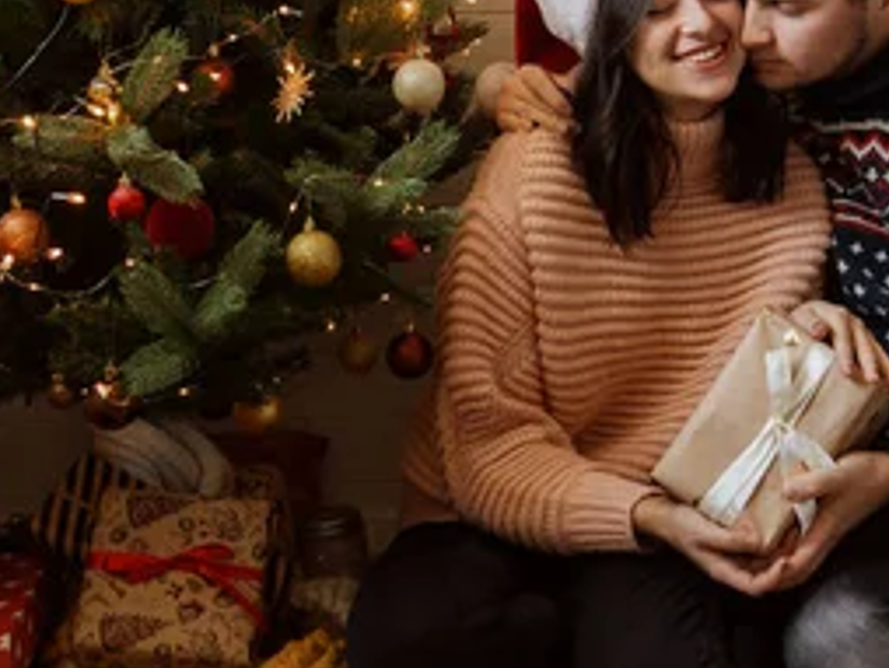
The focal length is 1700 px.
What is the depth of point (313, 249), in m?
1.501
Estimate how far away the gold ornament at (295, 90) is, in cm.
154.7
